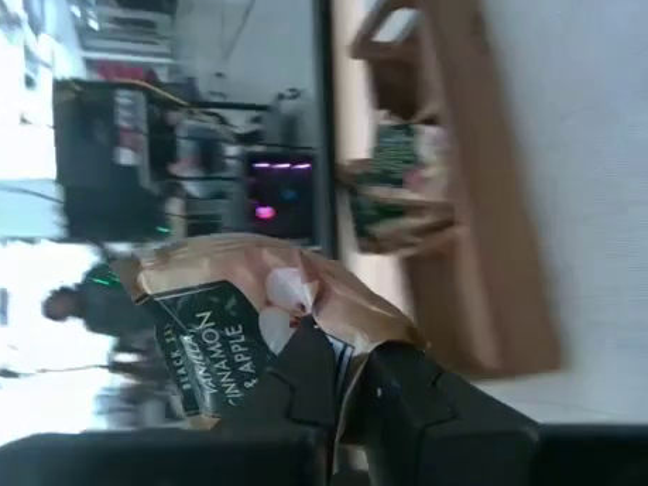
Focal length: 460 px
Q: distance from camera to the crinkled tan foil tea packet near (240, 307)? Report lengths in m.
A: Depth: 0.11 metres.
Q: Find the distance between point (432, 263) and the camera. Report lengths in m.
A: Around 0.30 metres.
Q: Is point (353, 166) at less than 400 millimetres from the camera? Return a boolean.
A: True
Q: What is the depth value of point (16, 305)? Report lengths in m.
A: Its depth is about 3.06 metres.
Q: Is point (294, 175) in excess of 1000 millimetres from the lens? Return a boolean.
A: True
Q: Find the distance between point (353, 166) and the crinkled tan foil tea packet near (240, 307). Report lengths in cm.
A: Roughly 20 centimetres in a straight line.
